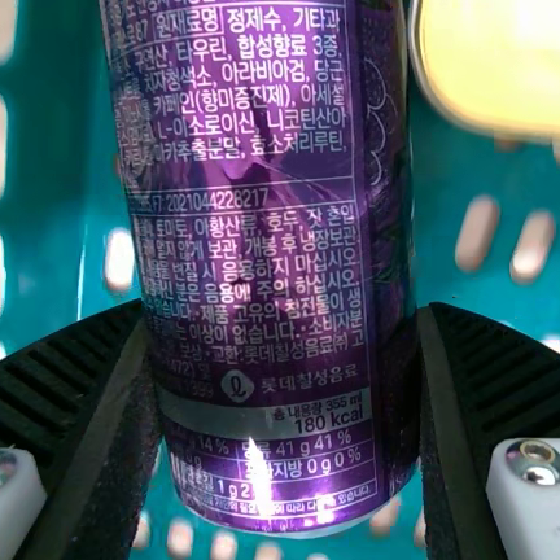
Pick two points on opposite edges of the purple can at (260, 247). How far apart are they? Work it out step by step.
True span ~ 5.4 cm
Opposite edges: (136, 254), (409, 239)
Span in the image = sqrt((409 - 136)**2 + (254 - 239)**2) = 273 px
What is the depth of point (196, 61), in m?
0.08
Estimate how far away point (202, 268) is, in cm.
8.9
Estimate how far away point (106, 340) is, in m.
0.10
